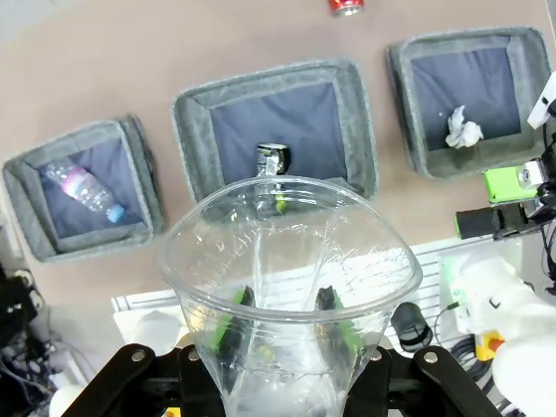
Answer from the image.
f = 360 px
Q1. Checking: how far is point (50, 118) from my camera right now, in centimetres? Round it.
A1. Around 59 centimetres.

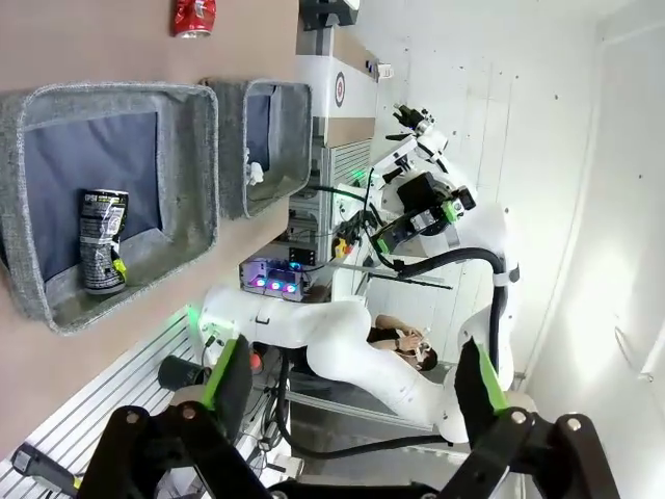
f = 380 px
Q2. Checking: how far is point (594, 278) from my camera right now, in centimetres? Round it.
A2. Around 253 centimetres.

